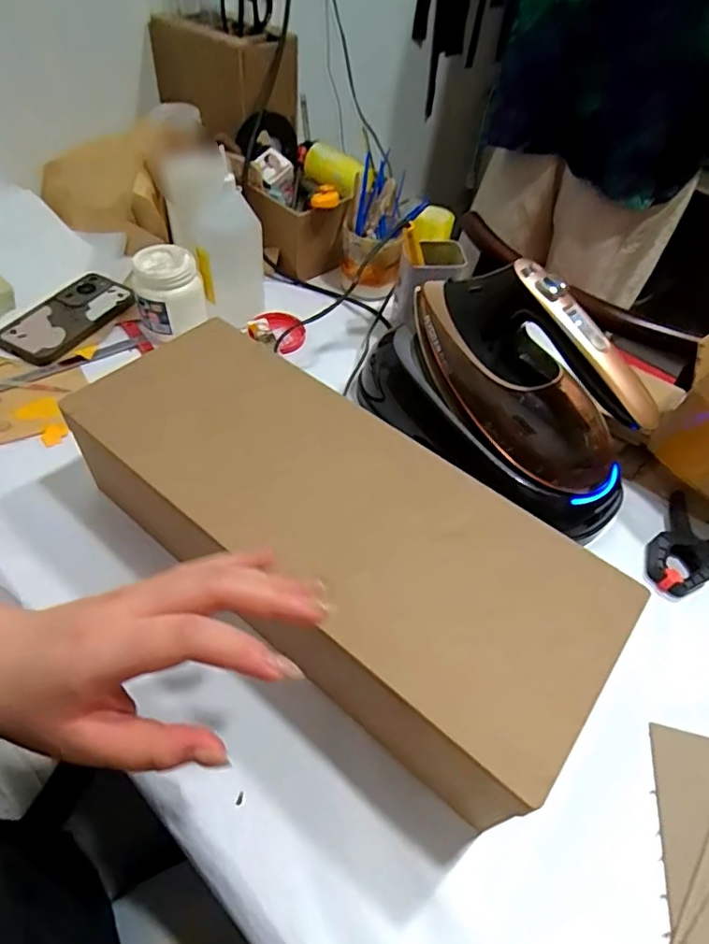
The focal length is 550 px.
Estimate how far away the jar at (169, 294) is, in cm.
65.0
